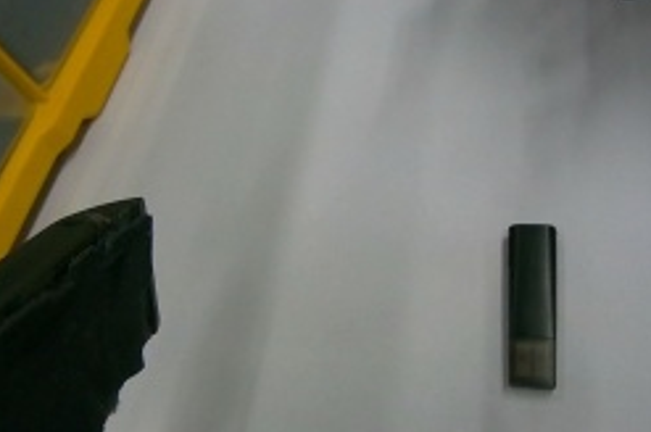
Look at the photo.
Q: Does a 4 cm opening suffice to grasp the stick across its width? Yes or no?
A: Yes
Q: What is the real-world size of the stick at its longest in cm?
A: 6.0 cm
